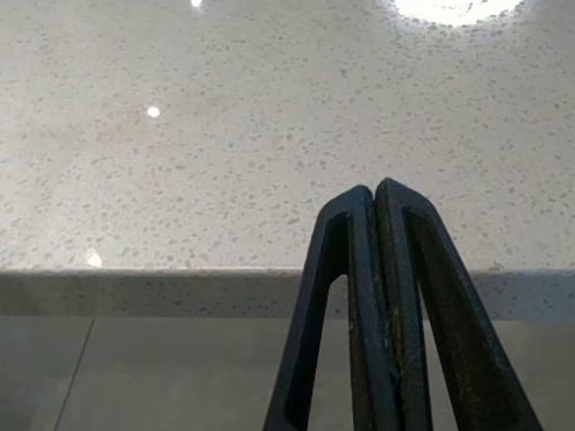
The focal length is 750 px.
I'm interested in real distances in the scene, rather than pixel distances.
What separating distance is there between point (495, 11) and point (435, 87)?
82 mm

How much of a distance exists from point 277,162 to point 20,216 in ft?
0.44

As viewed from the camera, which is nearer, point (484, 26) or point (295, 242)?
point (295, 242)

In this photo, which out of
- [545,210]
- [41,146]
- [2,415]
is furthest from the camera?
[2,415]

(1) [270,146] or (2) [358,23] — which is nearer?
(1) [270,146]

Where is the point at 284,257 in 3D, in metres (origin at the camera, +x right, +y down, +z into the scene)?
(0.000, 0.019, 0.339)

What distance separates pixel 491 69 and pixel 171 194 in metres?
0.19

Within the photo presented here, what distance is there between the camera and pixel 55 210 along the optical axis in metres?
0.38

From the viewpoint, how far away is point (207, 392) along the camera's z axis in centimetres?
122.7

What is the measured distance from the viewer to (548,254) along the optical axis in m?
0.32

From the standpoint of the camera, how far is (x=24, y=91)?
18.32 inches

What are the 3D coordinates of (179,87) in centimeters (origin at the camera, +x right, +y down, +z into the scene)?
(-6.2, -7.4, 44.4)

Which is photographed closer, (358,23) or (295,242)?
(295,242)

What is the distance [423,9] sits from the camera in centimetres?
46.3

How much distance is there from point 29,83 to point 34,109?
0.098 ft

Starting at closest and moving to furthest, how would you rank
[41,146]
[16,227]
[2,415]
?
[16,227] < [41,146] < [2,415]

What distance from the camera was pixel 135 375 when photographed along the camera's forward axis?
1271 mm

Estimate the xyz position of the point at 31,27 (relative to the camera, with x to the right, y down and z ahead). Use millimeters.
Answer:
(-171, -127, 516)

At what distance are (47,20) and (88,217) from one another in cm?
20.7

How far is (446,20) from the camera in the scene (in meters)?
0.45

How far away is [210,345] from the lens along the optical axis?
128.9 centimetres

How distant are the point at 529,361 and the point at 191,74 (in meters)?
0.91

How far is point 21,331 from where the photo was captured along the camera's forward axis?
53.89 inches
